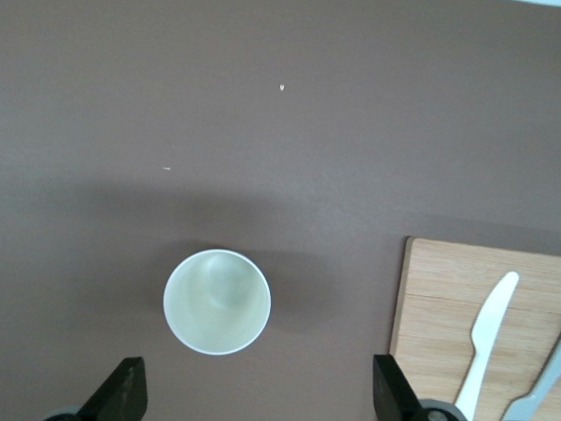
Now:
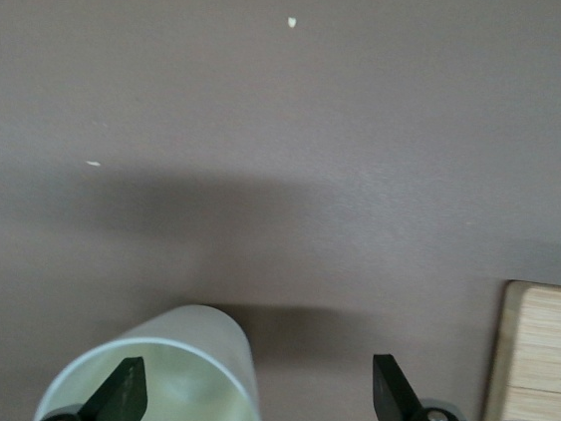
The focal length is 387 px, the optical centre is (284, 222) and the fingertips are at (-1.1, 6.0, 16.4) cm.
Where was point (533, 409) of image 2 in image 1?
[418, 307]
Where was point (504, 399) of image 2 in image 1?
[403, 302]
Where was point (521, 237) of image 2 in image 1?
[414, 211]
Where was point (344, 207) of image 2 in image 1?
[313, 193]
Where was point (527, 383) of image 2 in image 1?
[415, 292]
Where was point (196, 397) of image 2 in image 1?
[226, 303]
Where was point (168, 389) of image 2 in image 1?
[210, 299]
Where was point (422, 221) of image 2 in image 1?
[358, 202]
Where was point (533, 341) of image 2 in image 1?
[418, 268]
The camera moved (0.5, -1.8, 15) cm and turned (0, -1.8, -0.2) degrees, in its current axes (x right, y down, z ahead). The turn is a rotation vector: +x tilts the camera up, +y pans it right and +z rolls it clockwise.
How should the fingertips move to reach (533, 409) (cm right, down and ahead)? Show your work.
In image 1: (418, 307)
Lens distortion: small
Without the rotation = (418, 307) rotated by (0, 1.8, 0.2) degrees = (431, 308)
Shift in x = 431 - 533 = -102 px
Pixels from centre = 431 - 284 = 147 px
Depth = (focal length · move right - pixels from centre · move ahead) / shift = (387 · 0.5 - 147 · 15) / (-102) = (193.5 - 2205) / (-102) = -2011.5 / (-102) = 19.7 cm
Right of the camera ≈ 12.9 cm
Down from the camera ≈ 9.7 cm
Offset = (right, down, depth) - fingertips = (12.9, 9.7, 19.7) - (-1.1, 6.0, 16.4) = (14.0, 3.7, 3.3) cm
Would the fingertips close on that exact spot? no
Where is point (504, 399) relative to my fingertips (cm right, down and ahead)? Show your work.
In image 1: (403, 302)
Lens distortion: small
Without the rotation = (403, 302) rotated by (0, 1.8, 0.2) degrees = (416, 303)
Shift in y = 303 - 399 = -96 px
Pixels from centre = 303 - 222 = 81 px
Depth = (focal length · move down - pixels from centre · move ahead) / shift = (387 · (-1.8) - 81 · 15) / (-96) = (-696.6 - 1215) / (-96) = -1911.6 / (-96) = 19.9 cm
Right of the camera ≈ 11.4 cm
Down from the camera ≈ 9.3 cm
Offset = (right, down, depth) - fingertips = (11.4, 9.3, 19.9) - (-1.1, 6.0, 16.4) = (12.5, 3.3, 3.5) cm
Would the fingertips close on that exact spot? no
